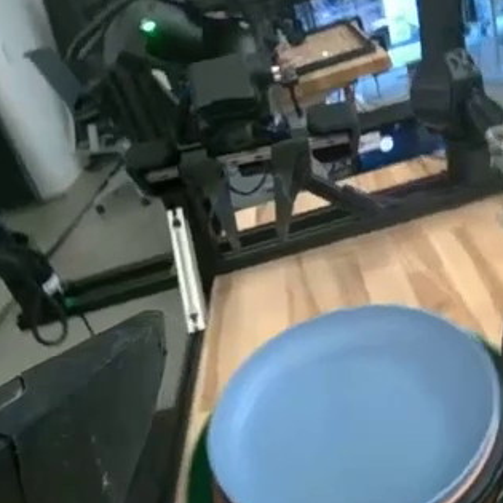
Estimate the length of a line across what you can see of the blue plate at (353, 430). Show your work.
Actual span ~ 19.1 cm
Edge pixels: (213, 420), (497, 420)
Span in pixels = 497 - 213 = 284 px
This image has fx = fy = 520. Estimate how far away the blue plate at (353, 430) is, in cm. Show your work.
Distance = focal length * actual span / span in pixels = 520 * 19.1 / 284 = 35.0 cm
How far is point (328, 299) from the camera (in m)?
0.569
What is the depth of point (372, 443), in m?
0.347
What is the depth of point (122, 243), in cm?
307.6
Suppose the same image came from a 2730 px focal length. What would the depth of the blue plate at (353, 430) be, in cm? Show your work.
Distance = focal length * actual span / span in pixels = 2730 * 19.1 / 284 = 183.6 cm
